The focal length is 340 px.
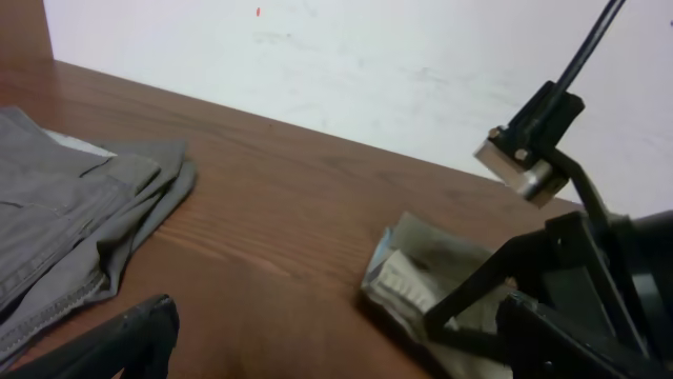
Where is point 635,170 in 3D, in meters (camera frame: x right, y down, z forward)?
(0.520, -0.036, 0.591)

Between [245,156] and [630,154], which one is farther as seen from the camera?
[630,154]

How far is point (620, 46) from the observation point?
19.64 inches

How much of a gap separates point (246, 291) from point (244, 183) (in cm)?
17.0

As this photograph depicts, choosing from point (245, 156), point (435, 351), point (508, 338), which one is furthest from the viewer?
point (245, 156)

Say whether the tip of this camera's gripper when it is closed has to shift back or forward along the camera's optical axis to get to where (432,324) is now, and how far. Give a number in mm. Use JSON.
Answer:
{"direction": "forward", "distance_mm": 107}

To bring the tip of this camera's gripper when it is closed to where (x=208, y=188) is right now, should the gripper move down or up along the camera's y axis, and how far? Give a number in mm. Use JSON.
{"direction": "up", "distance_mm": 35}

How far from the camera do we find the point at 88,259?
0.820 feet

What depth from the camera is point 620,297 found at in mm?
136

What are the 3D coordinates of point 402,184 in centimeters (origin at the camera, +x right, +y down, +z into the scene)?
(9.8, -0.9, 53.1)

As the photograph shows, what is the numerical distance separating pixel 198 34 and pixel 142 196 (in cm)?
34.8

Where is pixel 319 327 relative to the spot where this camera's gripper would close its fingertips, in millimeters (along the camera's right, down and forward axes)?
(-15, 81, 189)

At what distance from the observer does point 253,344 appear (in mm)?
258

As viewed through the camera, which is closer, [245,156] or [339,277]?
[339,277]

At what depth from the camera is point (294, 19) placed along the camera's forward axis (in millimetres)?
529

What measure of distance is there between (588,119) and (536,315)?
0.62 m

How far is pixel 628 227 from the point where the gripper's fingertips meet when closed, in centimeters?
13.1

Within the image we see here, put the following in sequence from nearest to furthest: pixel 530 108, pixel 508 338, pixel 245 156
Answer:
1. pixel 508 338
2. pixel 530 108
3. pixel 245 156

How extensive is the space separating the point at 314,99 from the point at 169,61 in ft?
0.85

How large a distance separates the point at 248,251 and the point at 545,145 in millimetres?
269

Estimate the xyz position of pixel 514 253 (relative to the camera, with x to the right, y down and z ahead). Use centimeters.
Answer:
(8.7, 3.1, 16.8)

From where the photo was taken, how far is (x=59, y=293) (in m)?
0.23

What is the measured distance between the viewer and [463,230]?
46.5cm

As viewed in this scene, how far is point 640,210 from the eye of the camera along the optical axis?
0.63m

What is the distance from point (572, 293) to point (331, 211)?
309mm

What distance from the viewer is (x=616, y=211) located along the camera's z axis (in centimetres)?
63.7

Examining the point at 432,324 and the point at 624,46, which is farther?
the point at 624,46
